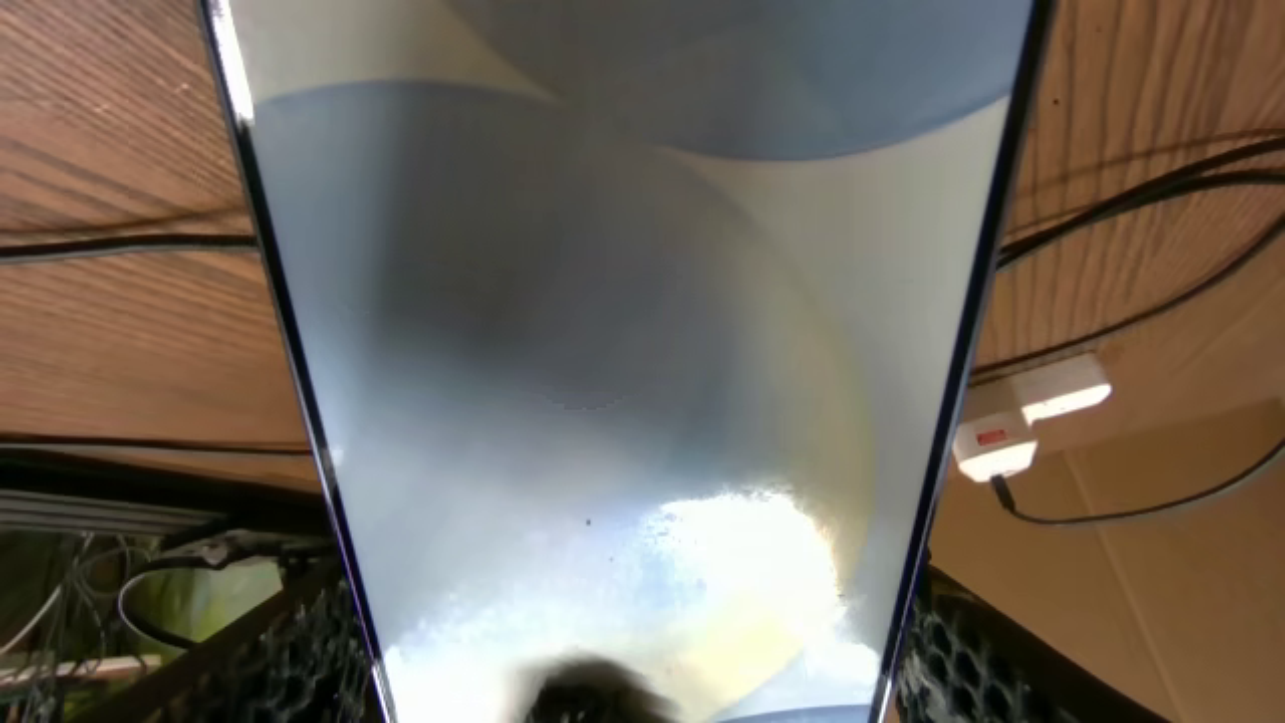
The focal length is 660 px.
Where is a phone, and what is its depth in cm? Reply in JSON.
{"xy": [631, 209], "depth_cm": 6.6}
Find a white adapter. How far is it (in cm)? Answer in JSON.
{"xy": [1055, 390], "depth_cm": 42.8}
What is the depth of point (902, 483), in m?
0.08
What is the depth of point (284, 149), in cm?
6.4
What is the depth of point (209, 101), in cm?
14.4
